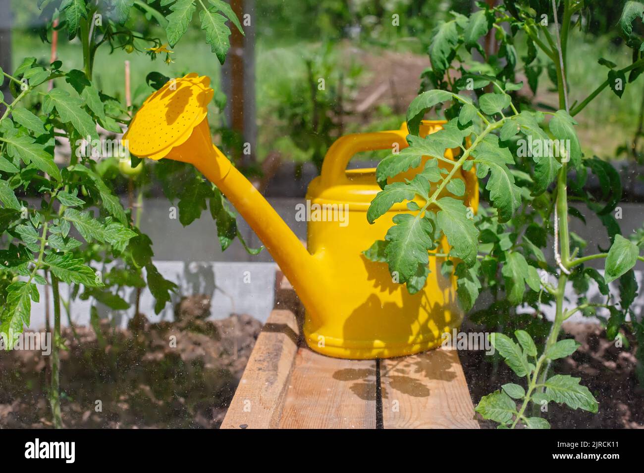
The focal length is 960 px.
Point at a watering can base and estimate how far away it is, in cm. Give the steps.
Location: (372, 346)
Endpoints: (309, 347), (459, 325)
Apparent size = sqrt((459 - 309)^2 + (347 - 325)^2) = 152 px
Real size: about 20.4 cm
Distance from the camera = focal length * real size / apparent size = 960 * 20.4 / 152 = 128.8 cm
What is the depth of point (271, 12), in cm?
161.2
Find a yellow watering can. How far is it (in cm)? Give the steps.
Location: (332, 246)
Endpoints: (154, 94), (440, 336)
Apparent size = sqrt((440 - 154)^2 + (336 - 94)^2) = 375 px
Real size: about 49.5 cm
Distance from the camera = focal length * real size / apparent size = 960 * 49.5 / 375 = 126.7 cm
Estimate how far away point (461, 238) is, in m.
1.017
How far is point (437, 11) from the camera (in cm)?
160.5
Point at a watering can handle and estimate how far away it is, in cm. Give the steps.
Location: (380, 143)
Endpoints: (329, 149), (474, 171)
Apparent size = sqrt((474 - 329)^2 + (171 - 149)^2) = 147 px
Real size: about 19.4 cm
Distance from the camera = focal length * real size / apparent size = 960 * 19.4 / 147 = 126.7 cm
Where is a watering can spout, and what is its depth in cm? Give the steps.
Location: (196, 147)
Endpoints: (152, 95), (320, 307)
Apparent size = sqrt((320 - 152)^2 + (307 - 95)^2) = 270 px
Real size: about 32.9 cm
Distance from the camera = focal length * real size / apparent size = 960 * 32.9 / 270 = 117.0 cm
